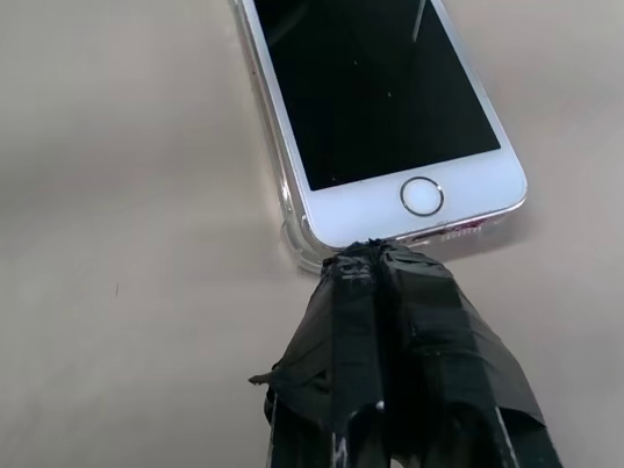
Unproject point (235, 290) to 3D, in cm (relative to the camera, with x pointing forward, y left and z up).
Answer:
(11.2, 1.8, -1.4)

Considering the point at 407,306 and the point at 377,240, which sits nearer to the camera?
the point at 407,306

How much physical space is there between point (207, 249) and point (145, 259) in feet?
0.049

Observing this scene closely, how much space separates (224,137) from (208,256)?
0.035m

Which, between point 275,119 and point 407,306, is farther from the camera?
point 275,119

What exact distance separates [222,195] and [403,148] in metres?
0.049

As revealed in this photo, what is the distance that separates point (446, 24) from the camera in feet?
0.438

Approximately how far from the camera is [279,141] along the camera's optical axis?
118 millimetres

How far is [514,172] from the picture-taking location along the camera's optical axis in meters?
0.117

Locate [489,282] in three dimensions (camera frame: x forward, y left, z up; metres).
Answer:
(0.115, -0.045, -0.012)

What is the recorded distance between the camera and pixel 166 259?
0.374ft

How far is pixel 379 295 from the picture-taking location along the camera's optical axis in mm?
75

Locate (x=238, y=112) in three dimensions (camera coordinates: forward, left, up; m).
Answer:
(0.131, 0.021, 0.035)

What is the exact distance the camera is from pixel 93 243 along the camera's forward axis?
0.376 ft

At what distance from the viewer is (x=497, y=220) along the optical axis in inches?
4.63

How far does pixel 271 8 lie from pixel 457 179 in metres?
0.073

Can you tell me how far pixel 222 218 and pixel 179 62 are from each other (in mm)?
52

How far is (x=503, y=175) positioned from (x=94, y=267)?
10.5 cm

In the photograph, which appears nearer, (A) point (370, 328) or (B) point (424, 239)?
(A) point (370, 328)

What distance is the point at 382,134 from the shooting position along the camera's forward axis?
0.119 metres

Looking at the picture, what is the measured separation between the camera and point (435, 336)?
0.206 feet
